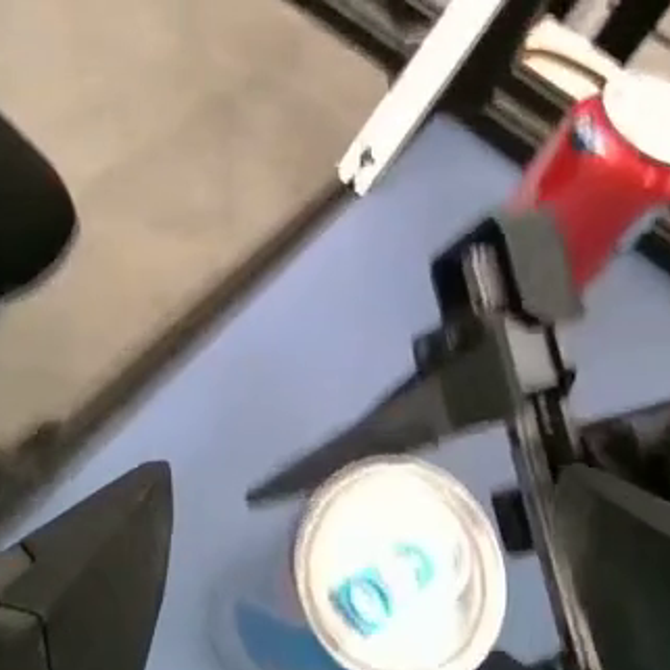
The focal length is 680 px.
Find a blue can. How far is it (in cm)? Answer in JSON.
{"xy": [362, 614], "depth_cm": 14.8}
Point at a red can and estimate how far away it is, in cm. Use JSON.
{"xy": [612, 168], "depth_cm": 29.4}
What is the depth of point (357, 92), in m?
1.65
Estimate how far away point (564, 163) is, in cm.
30.9
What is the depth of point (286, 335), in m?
0.34
